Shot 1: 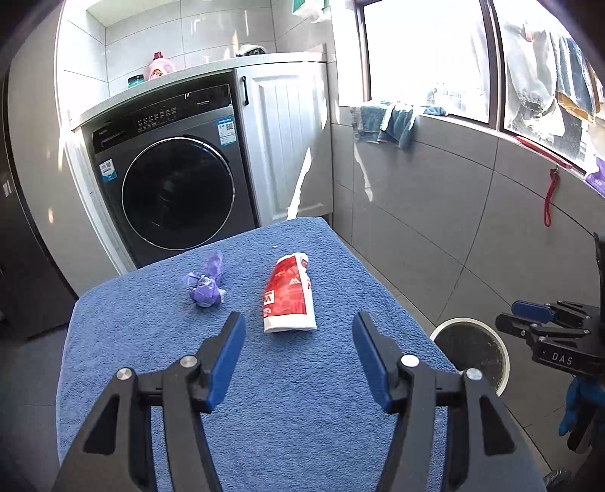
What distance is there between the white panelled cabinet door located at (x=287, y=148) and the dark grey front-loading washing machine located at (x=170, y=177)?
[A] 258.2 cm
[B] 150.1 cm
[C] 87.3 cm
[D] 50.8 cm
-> [D]
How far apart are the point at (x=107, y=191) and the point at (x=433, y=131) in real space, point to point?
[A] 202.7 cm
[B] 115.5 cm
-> [B]
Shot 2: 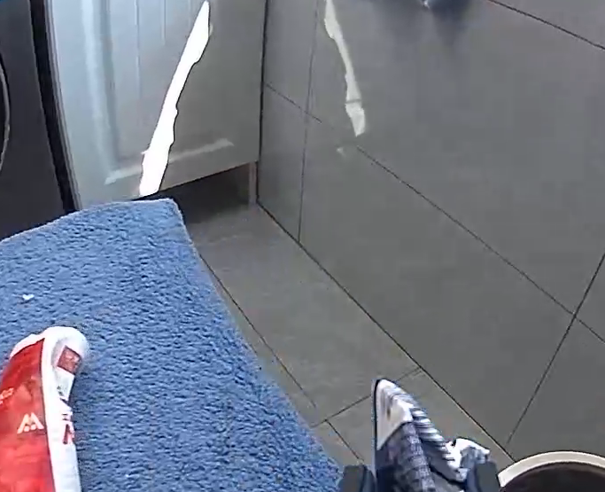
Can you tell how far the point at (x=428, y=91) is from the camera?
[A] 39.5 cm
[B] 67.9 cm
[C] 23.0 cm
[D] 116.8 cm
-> [B]
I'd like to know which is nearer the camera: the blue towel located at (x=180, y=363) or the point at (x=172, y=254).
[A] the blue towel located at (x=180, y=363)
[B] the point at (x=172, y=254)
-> [A]
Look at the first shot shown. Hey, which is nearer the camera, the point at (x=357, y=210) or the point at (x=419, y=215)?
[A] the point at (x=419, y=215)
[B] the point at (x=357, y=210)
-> [A]
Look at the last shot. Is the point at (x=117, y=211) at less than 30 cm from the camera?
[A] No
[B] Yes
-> [A]
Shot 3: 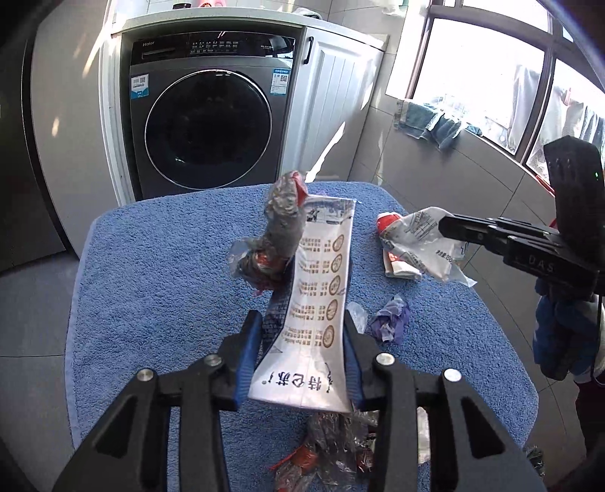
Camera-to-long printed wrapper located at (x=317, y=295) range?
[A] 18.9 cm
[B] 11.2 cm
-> [B]
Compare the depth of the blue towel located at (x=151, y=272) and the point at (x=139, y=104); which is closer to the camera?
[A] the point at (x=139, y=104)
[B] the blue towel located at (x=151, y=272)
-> [B]
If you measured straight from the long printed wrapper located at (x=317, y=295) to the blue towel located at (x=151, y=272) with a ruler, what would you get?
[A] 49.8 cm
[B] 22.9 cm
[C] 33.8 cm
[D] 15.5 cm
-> [B]
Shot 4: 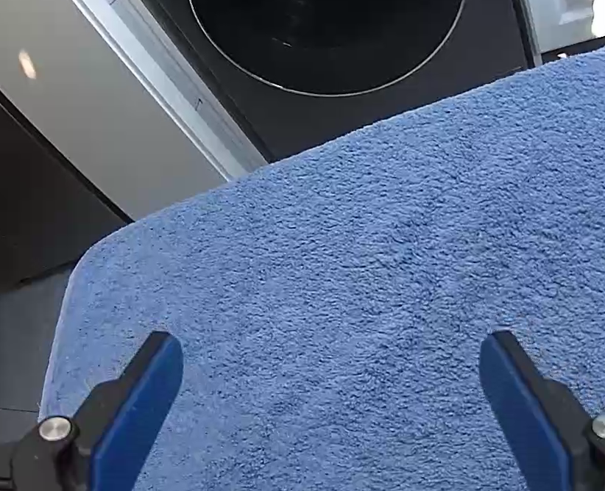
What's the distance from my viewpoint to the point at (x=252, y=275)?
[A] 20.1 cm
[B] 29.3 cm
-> [B]
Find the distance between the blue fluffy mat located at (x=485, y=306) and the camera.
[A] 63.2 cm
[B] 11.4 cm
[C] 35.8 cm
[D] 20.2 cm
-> [D]
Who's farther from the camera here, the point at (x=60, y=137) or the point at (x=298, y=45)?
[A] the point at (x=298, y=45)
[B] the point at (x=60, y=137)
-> [B]
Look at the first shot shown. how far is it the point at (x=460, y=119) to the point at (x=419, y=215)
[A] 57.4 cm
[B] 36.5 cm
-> [B]
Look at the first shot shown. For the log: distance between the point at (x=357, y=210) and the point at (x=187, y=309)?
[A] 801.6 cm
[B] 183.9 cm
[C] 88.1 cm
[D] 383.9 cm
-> [C]
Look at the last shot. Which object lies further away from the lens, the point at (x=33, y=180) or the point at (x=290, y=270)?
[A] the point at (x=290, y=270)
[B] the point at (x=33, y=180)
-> [B]
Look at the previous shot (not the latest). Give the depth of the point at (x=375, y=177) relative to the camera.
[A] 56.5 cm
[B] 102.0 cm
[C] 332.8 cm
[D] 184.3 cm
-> [B]
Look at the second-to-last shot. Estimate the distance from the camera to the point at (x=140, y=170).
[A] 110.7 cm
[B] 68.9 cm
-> [B]
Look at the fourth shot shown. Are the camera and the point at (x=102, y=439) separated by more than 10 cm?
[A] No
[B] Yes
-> [A]
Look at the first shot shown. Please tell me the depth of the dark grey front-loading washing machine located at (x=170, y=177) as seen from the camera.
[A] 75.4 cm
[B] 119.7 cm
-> [A]
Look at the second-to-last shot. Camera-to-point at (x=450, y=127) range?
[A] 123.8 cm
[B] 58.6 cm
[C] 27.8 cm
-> [B]
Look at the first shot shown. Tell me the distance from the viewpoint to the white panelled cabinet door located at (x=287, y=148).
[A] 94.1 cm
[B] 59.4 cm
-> [A]
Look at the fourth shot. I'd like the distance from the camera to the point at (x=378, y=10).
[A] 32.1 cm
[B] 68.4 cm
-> [B]
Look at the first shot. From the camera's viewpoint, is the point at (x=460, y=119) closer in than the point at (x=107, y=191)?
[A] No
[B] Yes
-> [B]
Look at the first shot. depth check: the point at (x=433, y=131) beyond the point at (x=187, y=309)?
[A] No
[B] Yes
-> [B]
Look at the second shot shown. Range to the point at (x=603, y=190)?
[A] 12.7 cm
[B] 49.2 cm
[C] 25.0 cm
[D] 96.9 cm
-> [B]
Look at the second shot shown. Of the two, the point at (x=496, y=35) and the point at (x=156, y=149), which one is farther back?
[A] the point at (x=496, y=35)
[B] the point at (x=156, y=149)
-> [B]
